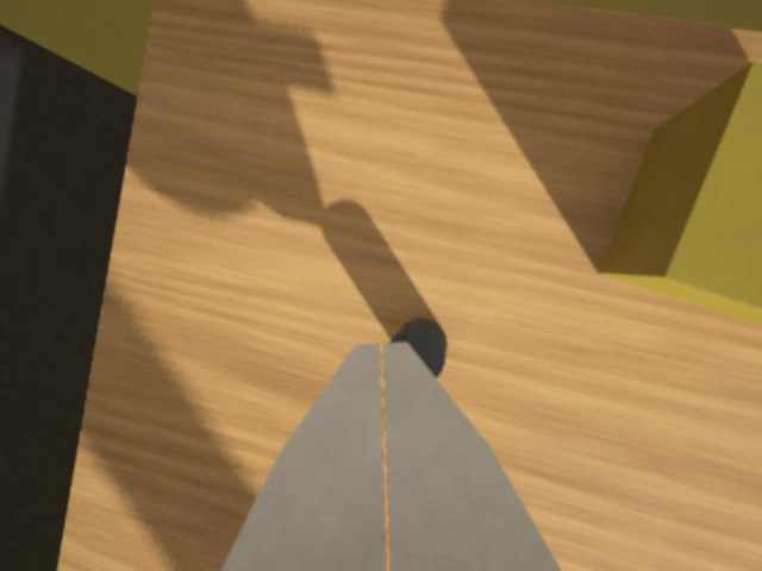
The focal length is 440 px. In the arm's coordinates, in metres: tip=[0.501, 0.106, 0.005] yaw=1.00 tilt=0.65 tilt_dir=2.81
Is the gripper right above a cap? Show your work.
Cap: at (425, 343)
Spot straight below the gripper: (397, 340)
Error right in the picture ≈ 0.012 m
Error up in the picture ≈ 0.003 m
Picture right, in the arm's axes = (cos(yaw), sin(yaw)) = (cos(1.00), sin(1.00)) = (0.540, 0.841)
Picture up, in the arm's axes = (-sin(yaw), cos(yaw)) = (-0.841, 0.540)
Move = error right × picture right + error up × picture up = 0.012 × (0.540, 0.841) + 0.003 × (-0.841, 0.540) = (0.004, 0.012) m
New position = tip + move = (0.501, 0.106) + (0.004, 0.012) = (0.505, 0.118) m
Distance to move = √(0.004² + 0.012²) = 0.013 m
Lined up (within 0.02 m)? 0.013 < 0.02, so yes
